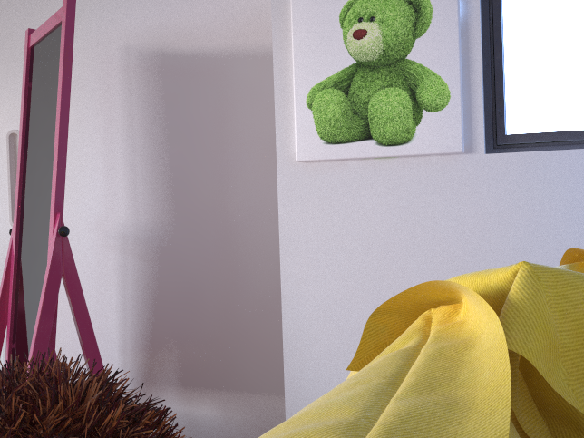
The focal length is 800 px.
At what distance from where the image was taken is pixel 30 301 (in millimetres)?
2382

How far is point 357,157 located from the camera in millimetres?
2114

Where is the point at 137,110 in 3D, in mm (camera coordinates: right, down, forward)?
(-521, -368, 2749)

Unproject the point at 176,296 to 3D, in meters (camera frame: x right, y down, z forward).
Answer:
(-0.39, 0.26, 2.71)

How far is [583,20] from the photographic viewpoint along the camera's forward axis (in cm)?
200

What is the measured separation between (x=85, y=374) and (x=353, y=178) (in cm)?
169

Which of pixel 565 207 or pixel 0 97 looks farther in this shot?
pixel 0 97

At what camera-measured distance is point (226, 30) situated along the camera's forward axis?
8.67 ft

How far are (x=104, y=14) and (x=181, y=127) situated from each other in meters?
0.48

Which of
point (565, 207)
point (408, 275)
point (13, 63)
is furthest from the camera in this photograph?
point (13, 63)

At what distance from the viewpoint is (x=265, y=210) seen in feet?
8.55

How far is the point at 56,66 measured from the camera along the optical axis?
230 centimetres

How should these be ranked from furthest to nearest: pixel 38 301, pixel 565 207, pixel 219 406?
pixel 219 406, pixel 38 301, pixel 565 207

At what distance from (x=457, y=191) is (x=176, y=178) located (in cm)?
105

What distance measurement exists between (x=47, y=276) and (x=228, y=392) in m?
0.80

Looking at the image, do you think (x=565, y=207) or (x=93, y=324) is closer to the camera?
(x=565, y=207)

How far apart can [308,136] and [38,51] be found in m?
0.93

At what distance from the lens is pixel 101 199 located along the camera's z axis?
279 cm

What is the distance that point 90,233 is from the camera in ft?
9.22

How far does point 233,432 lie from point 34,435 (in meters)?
2.31

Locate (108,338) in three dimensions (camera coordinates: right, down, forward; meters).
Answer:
(-0.63, 0.41, 2.79)

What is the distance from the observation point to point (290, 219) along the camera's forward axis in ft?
7.19

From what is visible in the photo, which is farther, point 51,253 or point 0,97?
point 0,97
